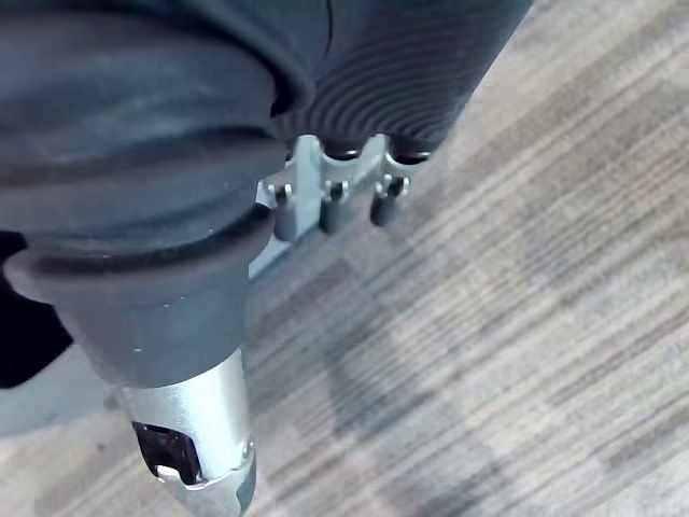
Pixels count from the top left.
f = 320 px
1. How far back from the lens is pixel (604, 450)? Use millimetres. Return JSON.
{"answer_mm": 296}
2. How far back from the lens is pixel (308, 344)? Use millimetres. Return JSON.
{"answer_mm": 373}
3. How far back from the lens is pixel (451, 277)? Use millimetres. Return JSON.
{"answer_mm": 343}
